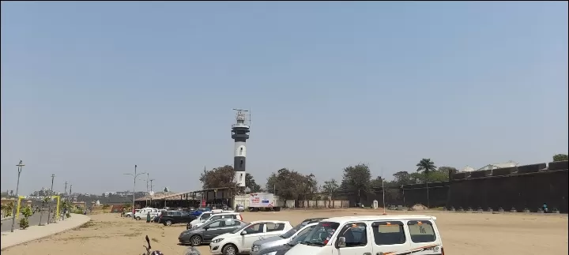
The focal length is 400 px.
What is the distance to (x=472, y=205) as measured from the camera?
1748 inches

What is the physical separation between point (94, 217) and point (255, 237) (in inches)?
2372

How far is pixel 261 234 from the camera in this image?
17.0 metres

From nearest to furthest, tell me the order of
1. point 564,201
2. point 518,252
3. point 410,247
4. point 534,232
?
point 564,201
point 410,247
point 518,252
point 534,232

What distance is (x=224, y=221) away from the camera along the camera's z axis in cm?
2217

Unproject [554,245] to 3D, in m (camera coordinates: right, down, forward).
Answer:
(11.52, 5.03, 17.06)

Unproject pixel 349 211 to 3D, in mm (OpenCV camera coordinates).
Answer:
(12125, 15579, 74312)

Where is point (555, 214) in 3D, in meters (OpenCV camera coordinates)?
(4.43, 1.42, 6.55)

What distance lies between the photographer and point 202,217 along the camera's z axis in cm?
3353

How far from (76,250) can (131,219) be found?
137 ft

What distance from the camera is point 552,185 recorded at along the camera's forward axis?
6.56 metres

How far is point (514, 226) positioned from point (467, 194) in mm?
20357

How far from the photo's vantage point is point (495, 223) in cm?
3084

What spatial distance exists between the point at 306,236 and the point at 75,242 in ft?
62.9

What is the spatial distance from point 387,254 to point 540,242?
1410 centimetres

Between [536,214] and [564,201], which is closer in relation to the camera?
[564,201]

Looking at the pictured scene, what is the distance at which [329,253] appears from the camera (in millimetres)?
8695

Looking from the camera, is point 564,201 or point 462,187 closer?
point 564,201

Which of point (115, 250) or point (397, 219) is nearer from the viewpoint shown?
point (397, 219)

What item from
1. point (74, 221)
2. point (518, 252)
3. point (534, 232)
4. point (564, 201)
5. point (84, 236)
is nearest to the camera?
point (564, 201)

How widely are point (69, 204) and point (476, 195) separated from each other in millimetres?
65996

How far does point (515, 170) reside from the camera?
42.0 ft

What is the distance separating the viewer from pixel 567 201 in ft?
19.1
